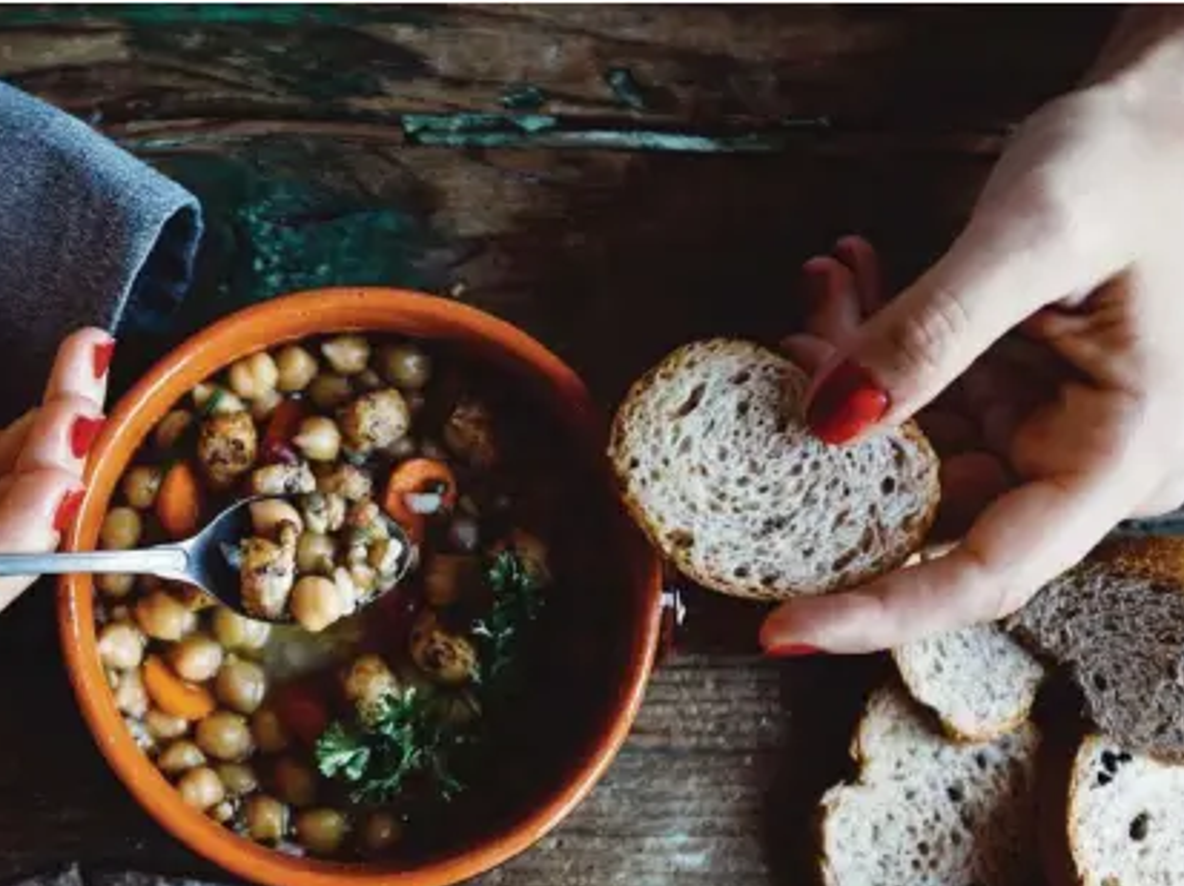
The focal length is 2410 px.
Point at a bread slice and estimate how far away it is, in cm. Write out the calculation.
Location: (764, 477)
Endpoints: (617, 417), (921, 543)
Size in pixels = sqrt((921 - 617)^2 + (543 - 417)^2) = 329 px
Actual size: about 8.6 cm
Distance = focal length * actual size / size in pixels = 2410 * 8.6 / 329 = 63.0 cm
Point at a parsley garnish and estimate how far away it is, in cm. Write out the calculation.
Location: (431, 712)
Endpoints: (351, 798), (540, 583)
Size in pixels = sqrt((540 - 351)^2 + (798 - 583)^2) = 286 px
Actual size: about 7.6 cm
Distance = focal length * actual size / size in pixels = 2410 * 7.6 / 286 = 64.0 cm
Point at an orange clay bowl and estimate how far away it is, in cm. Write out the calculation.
Location: (592, 649)
Endpoints: (242, 311), (534, 838)
Size in pixels = sqrt((534 - 242)^2 + (838 - 311)^2) = 602 px
Actual size: about 15.8 cm
Distance = focal length * actual size / size in pixels = 2410 * 15.8 / 602 = 63.3 cm
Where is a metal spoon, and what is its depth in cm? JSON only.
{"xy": [164, 560], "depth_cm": 62.4}
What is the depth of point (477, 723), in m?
0.647
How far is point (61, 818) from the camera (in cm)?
66.4
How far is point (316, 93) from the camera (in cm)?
68.4
